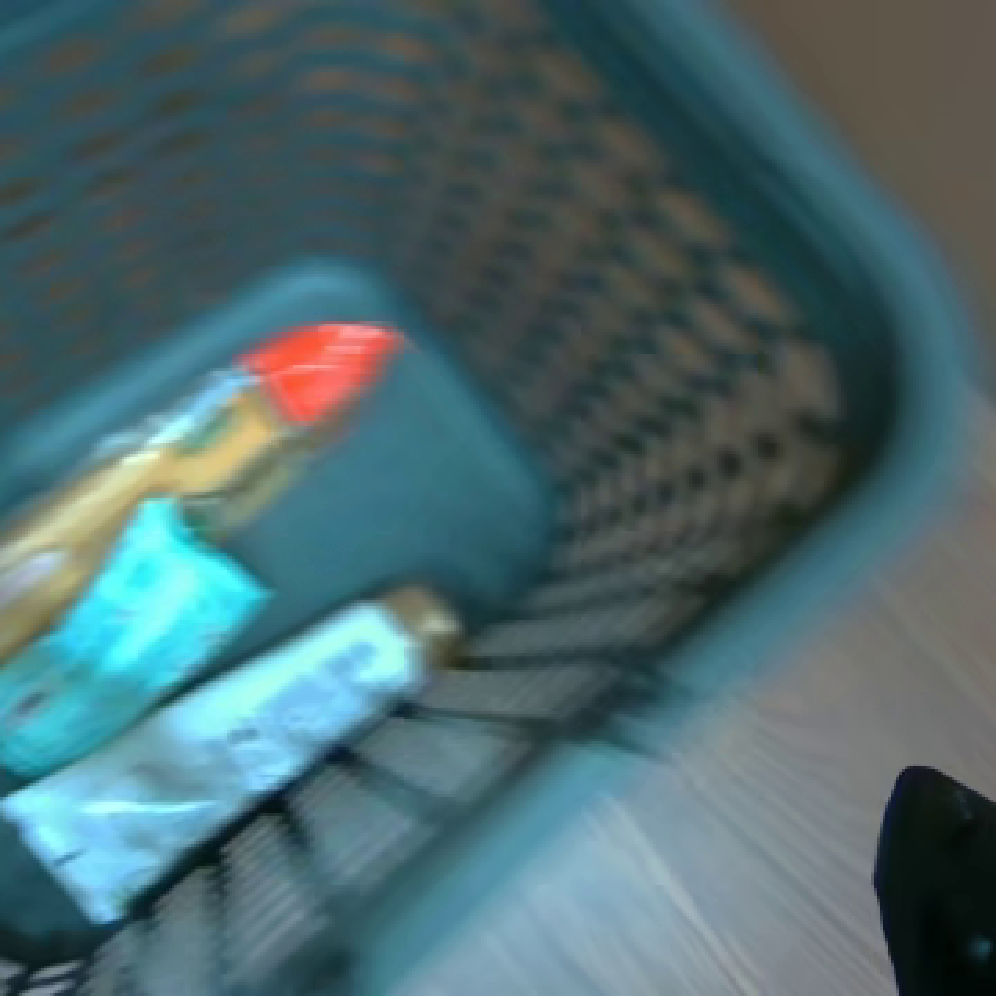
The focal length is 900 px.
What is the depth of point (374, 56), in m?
0.364
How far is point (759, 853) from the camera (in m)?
0.500
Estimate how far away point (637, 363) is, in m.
0.376
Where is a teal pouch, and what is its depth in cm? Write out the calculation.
Pixel: (167, 604)
Edge pixels: (67, 615), (157, 705)
Span in the image = sqrt((157 - 67)^2 + (705 - 615)^2) = 127 px
Real span: about 6.0 cm
Distance = focal length * real span / span in the image = 900 * 6.0 / 127 = 42.5 cm
